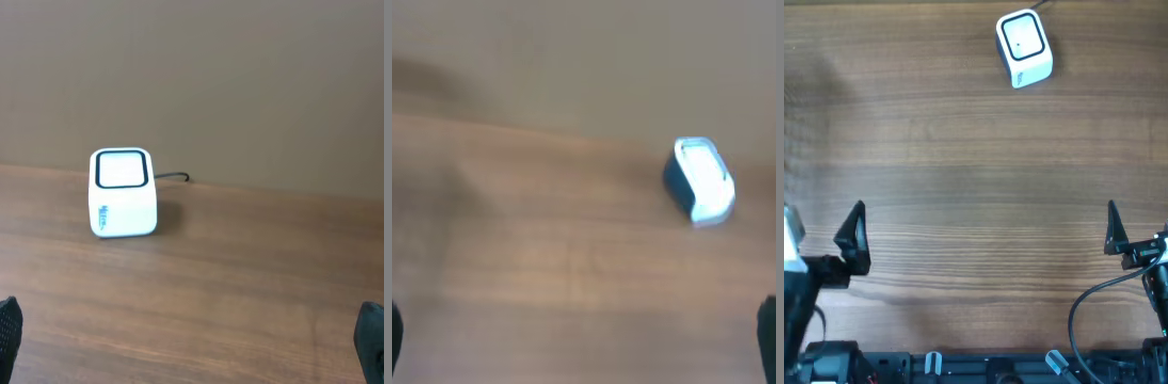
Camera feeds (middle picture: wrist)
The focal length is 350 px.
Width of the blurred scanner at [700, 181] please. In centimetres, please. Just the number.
10.6

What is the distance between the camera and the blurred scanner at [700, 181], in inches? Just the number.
22.4

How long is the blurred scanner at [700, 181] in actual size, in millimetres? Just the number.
170

